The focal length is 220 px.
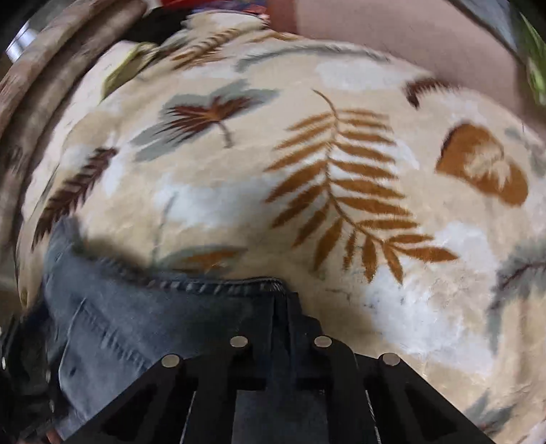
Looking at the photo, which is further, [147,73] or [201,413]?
[147,73]

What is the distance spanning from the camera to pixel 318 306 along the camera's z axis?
116 mm

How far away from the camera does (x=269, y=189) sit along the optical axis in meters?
0.152

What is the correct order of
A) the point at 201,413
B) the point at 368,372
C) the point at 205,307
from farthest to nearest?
the point at 205,307
the point at 368,372
the point at 201,413

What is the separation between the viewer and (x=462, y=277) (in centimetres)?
10.3

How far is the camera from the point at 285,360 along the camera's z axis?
0.304ft

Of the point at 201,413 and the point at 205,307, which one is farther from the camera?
the point at 205,307

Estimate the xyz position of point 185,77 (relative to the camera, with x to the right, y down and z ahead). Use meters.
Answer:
(-0.129, -0.217, 0.259)

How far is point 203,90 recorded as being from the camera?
0.228 m

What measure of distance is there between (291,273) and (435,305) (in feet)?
0.312

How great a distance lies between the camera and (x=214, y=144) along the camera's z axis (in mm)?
179

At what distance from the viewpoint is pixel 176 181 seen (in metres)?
0.168

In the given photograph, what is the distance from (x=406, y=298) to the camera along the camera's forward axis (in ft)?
0.353

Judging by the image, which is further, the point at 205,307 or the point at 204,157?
the point at 204,157

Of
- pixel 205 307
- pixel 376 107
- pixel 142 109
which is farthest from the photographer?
pixel 142 109

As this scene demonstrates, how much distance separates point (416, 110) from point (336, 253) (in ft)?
0.590

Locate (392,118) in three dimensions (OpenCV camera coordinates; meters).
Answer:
(0.110, -0.099, 0.168)

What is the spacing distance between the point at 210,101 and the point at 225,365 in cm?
24.4

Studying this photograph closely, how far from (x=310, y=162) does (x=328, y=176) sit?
18 millimetres

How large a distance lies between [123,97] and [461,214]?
1.345ft

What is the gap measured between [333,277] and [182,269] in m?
0.097

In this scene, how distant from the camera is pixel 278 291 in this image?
11.9cm

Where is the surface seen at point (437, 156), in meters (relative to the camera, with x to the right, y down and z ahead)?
(0.140, -0.060, 0.145)
